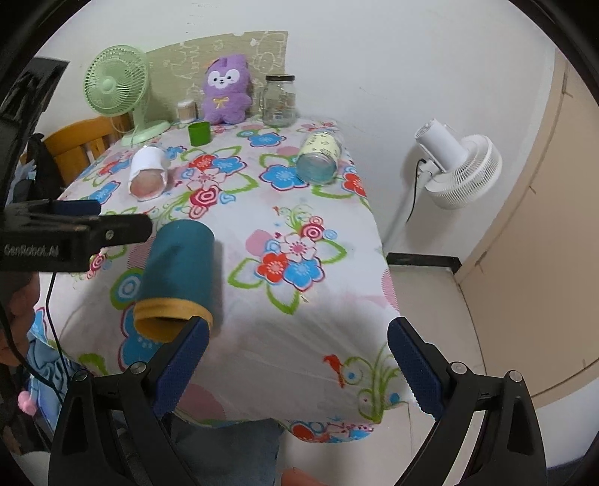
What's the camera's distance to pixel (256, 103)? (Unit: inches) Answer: 22.9
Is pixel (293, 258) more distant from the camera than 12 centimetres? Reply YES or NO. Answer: YES
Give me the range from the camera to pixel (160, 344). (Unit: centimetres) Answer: 16.9
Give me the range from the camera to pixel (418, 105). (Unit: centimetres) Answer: 55.8
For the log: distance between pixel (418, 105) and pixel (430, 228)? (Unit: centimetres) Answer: 60.7
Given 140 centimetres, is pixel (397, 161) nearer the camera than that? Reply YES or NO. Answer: YES
